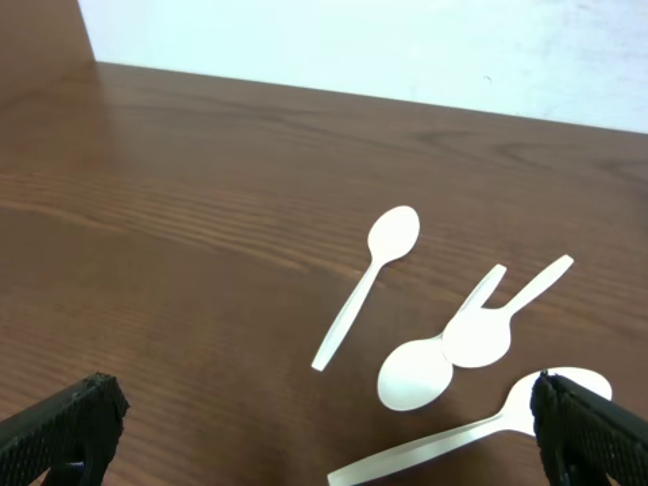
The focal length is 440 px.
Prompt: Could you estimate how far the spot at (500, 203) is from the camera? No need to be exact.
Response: 413 mm

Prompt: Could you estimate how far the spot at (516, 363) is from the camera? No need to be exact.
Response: 278 mm

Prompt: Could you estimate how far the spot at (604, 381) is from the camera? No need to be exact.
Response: 250 mm

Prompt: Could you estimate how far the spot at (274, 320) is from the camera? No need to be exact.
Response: 299 mm

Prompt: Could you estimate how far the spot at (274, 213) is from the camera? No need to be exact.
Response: 390 mm

